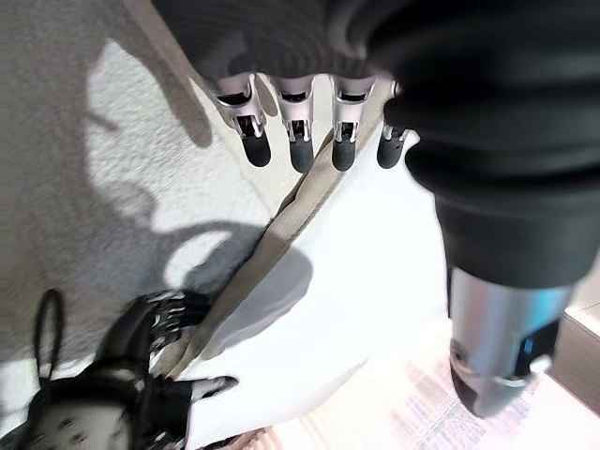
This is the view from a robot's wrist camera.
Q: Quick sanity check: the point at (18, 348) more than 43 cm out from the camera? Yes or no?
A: no
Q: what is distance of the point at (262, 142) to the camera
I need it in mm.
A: It's roughly 148 mm from the lens.
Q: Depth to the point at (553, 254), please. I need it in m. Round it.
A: Estimated at 0.06 m.
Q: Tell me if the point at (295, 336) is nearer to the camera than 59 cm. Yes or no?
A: yes
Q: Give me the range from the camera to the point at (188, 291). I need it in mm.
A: That's 317 mm.
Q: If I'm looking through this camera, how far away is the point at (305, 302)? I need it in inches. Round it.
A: I'd say 16 in.
